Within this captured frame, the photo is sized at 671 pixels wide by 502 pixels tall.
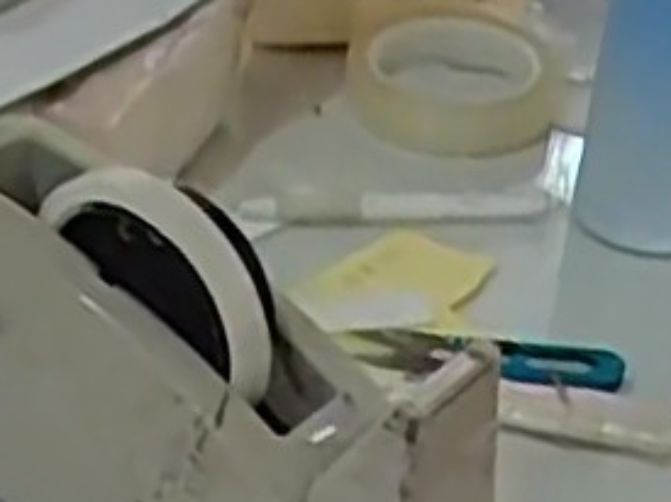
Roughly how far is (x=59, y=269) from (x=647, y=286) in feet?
1.00

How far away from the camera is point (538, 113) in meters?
0.75

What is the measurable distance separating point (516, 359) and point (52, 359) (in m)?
0.19

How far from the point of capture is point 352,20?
0.83m

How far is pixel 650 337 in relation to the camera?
712 mm

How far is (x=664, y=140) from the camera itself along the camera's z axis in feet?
2.35

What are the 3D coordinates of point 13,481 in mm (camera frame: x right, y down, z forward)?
(-105, 75, 526)

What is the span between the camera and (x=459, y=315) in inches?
25.54

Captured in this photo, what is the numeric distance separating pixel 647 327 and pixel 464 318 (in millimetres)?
103

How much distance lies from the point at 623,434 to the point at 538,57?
281 mm

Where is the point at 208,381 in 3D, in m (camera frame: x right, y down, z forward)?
(-0.037, 0.039, 0.477)

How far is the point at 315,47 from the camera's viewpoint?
2.726 feet

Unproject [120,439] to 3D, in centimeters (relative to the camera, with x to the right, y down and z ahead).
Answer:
(-6.5, 5.8, 49.2)

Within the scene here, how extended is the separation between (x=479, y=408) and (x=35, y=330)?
0.14 metres

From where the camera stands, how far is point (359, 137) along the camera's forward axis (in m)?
0.76

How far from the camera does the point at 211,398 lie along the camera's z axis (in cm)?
47.4

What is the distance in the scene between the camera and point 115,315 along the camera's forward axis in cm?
48.6
